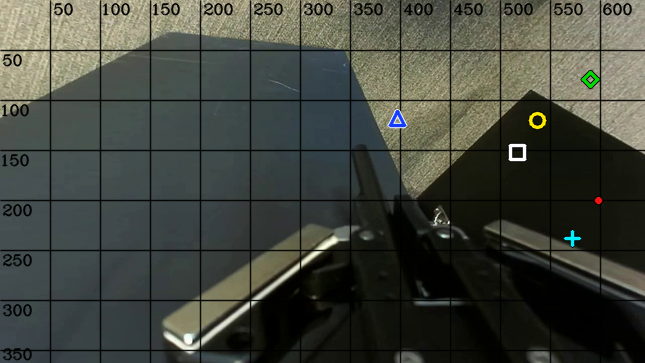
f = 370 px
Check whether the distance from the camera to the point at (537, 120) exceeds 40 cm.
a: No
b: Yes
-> b: Yes
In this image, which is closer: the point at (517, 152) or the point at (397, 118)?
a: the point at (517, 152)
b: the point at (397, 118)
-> a: the point at (517, 152)
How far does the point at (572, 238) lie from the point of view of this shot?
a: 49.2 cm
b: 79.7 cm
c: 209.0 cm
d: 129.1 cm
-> a: 49.2 cm
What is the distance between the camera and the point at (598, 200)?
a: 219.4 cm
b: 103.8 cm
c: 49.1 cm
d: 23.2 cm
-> c: 49.1 cm
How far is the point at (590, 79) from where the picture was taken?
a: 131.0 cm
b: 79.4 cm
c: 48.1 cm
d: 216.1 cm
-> b: 79.4 cm
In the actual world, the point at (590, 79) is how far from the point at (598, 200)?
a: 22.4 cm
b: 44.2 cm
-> b: 44.2 cm
